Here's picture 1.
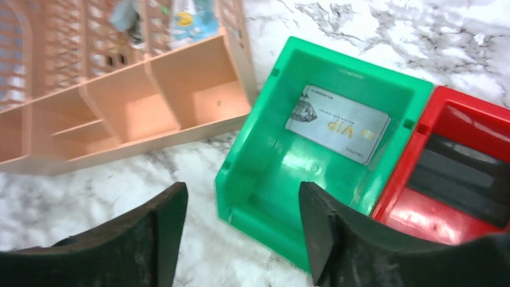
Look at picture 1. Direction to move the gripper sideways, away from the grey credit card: left.
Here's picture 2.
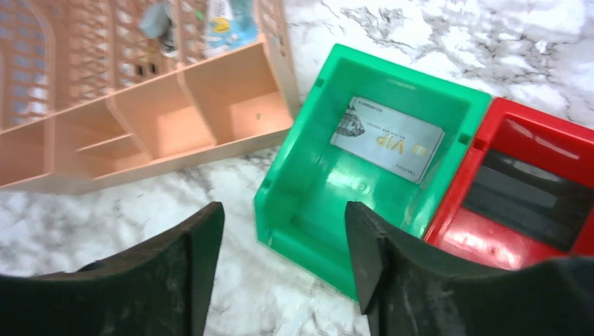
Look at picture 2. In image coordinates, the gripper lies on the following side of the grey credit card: left.
